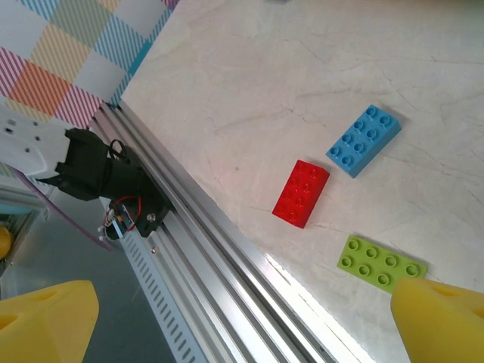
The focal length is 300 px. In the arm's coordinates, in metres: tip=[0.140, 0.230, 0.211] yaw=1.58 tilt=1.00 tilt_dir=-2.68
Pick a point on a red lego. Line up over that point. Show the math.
Red lego: at (295, 206)
Where the gripper would land: (380, 300)
Offset right in the picture ~ -0.061 m
Offset up in the picture ~ 0.090 m
Picture right, in the arm's axes = (cos(yaw), sin(yaw)) = (cos(1.58), sin(1.58)) = (-0.009, 1.000)
Picture up, in the arm's axes = (-sin(yaw), cos(yaw)) = (-1.000, -0.009)
Move = offset right * picture right + offset up * picture up = -0.061 * (-0.009, 1.000) + 0.090 * (-1.000, -0.009) = (-0.089, -0.062) m
Goal = tip + move = (0.140, 0.230) + (-0.089, -0.062) = (0.051, 0.168) m
Length of the move = sqrt((-0.089)**2 + (-0.062)**2) = 0.108 m
Lined up to begin with (within 0.02 m)? 0.108 >= 0.02, so no
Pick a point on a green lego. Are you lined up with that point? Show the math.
Green lego: at (376, 265)
Where the gripper would land: (380, 300)
Offset right in the picture ~ 0.004 m
Offset up in the picture ~ 0.028 m
Picture right, in the arm's axes = (cos(yaw), sin(yaw)) = (cos(1.58), sin(1.58)) = (-0.009, 1.000)
Picture up, in the arm's axes = (-sin(yaw), cos(yaw)) = (-1.000, -0.009)
Move = offset right * picture right + offset up * picture up = 0.004 * (-0.009, 1.000) + 0.028 * (-1.000, -0.009) = (-0.028, 0.004) m
Goal = tip + move = (0.140, 0.230) + (-0.028, 0.004) = (0.112, 0.234) m
Length of the move = sqrt((-0.028)**2 + 0.004**2) = 0.028 m
Lined up (within 0.02 m)? 0.028 >= 0.02, so no
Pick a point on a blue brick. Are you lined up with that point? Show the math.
Blue brick: at (375, 128)
Where the gripper would land: (380, 300)
Offset right in the picture ~ 0.026 m
Offset up in the picture ~ 0.147 m
Picture right, in the arm's axes = (cos(yaw), sin(yaw)) = (cos(1.58), sin(1.58)) = (-0.009, 1.000)
Picture up, in the arm's axes = (-sin(yaw), cos(yaw)) = (-1.000, -0.009)
Move = offset right * picture right + offset up * picture up = 0.026 * (-0.009, 1.000) + 0.147 * (-1.000, -0.009) = (-0.147, 0.025) m
Goal = tip + move = (0.140, 0.230) + (-0.147, 0.025) = (-0.007, 0.255) m
Length of the move = sqrt((-0.147)**2 + 0.025**2) = 0.149 m
Lined up (within 0.02 m)? 0.149 >= 0.02, so no
